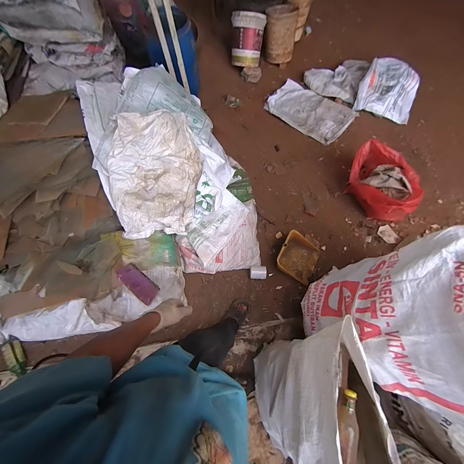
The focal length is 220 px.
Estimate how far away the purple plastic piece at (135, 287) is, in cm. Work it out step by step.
Edge pixels: (120, 267), (154, 299)
Physical size: about 25.1 cm
Size in the image = sqrt((154 - 120)^2 + (299 - 267)^2) = 47 px
Depth = focal length * physical size / size in the image = 220 * 25.1 / 47 = 117.5 cm
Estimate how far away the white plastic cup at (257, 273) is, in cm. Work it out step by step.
Edge pixels: (249, 272), (267, 272)
Physical size: about 11.4 cm
Size in the image = 267 - 249 = 18 px
Depth = focal length * physical size / size in the image = 220 * 11.4 / 18 = 139.3 cm
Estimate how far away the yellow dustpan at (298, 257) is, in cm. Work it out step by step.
Edge pixels: (307, 239), (289, 276)
Physical size: about 27.0 cm
Size in the image = sqrt((307 - 289)^2 + (276 - 239)^2) = 41 px
Depth = focal length * physical size / size in the image = 220 * 27.0 / 41 = 144.9 cm
